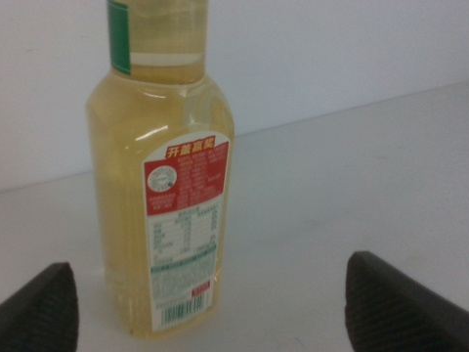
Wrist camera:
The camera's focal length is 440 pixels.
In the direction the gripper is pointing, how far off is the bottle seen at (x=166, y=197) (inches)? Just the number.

3

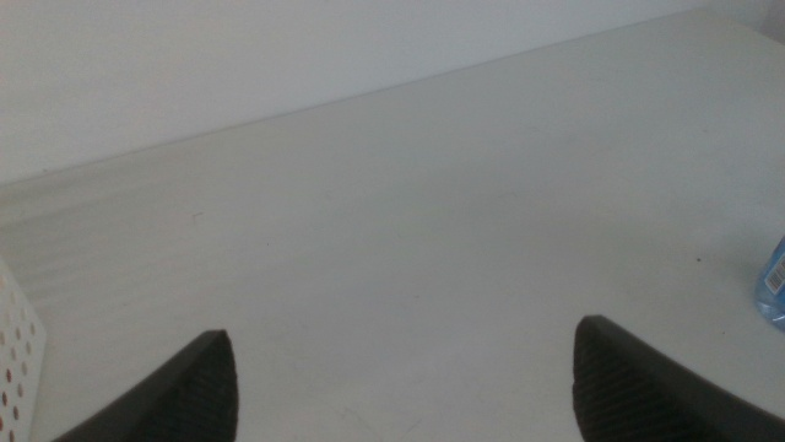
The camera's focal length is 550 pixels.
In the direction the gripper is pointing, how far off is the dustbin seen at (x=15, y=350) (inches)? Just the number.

7

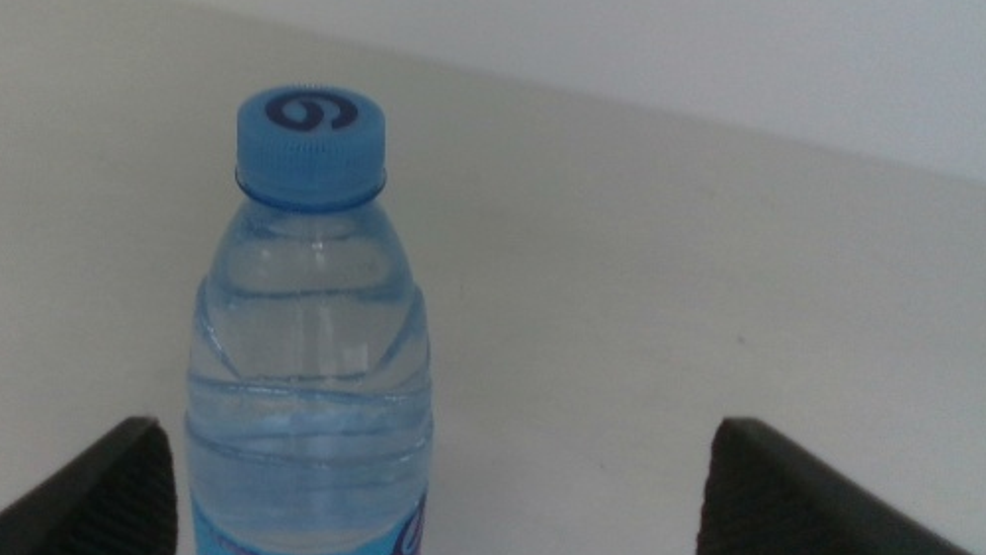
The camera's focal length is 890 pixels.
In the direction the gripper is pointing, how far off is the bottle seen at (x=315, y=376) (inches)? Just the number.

3

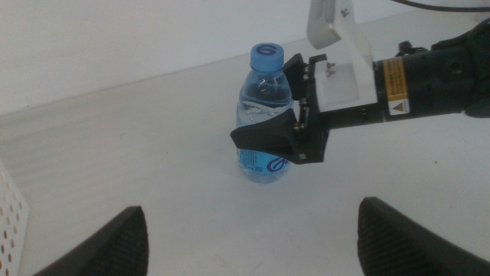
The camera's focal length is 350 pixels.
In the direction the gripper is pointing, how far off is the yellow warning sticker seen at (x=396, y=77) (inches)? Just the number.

7

